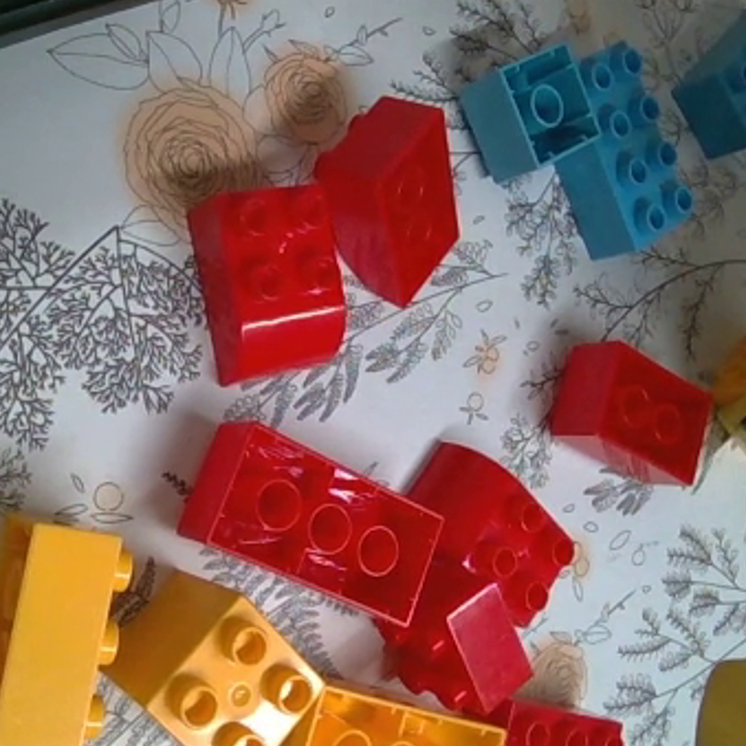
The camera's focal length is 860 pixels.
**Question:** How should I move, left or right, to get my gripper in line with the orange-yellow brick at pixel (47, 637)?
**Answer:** Easy: left.

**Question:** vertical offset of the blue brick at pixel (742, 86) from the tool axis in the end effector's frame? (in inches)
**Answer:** For the arm to point straight at the blue brick at pixel (742, 86), its up/down shift in gripper coordinates is 1.5 in up.

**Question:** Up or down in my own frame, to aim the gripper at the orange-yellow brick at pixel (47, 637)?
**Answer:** You'd move down.

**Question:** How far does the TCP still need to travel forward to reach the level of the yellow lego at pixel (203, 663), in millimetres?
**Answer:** It's 69 mm.

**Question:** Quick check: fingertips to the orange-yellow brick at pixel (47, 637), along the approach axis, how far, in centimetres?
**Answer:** Approximately 6.5 cm.

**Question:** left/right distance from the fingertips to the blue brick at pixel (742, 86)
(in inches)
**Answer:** Maybe 6.6 in to the right.

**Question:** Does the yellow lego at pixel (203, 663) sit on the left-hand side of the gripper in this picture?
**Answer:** yes

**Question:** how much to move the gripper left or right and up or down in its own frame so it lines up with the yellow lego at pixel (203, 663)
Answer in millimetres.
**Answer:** It's 15 mm to the left and 59 mm down in the gripper's frame.

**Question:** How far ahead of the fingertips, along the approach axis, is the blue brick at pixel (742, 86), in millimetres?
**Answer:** Looks like 249 mm.

